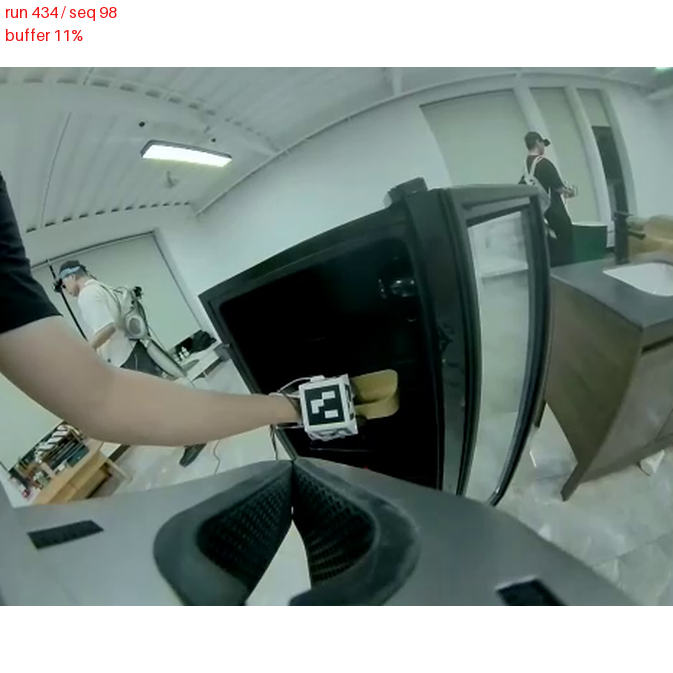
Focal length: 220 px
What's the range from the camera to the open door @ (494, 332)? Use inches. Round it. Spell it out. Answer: Sixty-nine inches.
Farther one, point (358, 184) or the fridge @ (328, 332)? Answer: Point (358, 184).
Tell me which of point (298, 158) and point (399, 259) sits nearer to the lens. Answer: Point (399, 259).
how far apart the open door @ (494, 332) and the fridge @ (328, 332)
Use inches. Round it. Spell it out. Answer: Seventy-five inches.
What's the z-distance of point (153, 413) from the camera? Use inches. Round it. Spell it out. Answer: Seven inches.
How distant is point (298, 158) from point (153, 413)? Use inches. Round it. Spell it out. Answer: One hundred fifty-six inches.
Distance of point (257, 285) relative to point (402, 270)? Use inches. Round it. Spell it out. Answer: Eight inches.
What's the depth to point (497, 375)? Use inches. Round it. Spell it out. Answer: Fifty-three inches.
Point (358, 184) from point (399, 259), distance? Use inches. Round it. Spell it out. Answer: One hundred thirty-four inches.
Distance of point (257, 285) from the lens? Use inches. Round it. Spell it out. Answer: Twelve inches.
